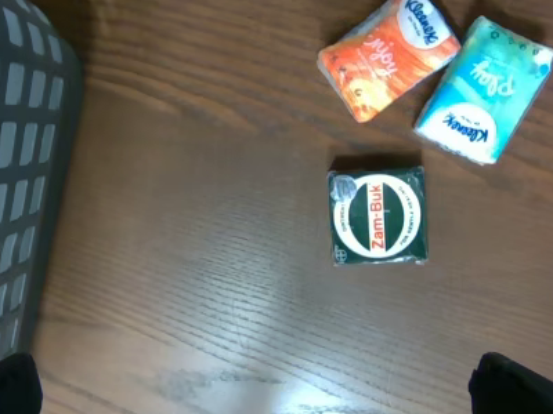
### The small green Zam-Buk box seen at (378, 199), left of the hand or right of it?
right

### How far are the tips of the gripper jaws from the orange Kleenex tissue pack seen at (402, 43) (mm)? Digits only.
243

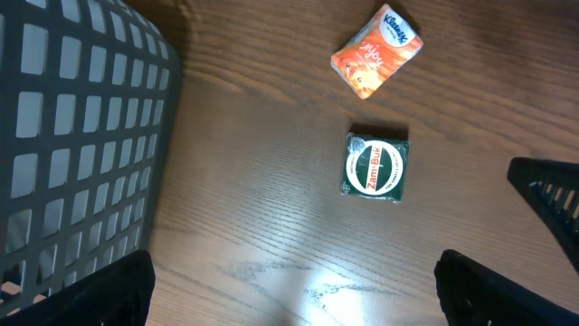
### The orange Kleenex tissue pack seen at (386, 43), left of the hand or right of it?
right

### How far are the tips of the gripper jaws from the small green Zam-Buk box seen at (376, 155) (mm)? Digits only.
220

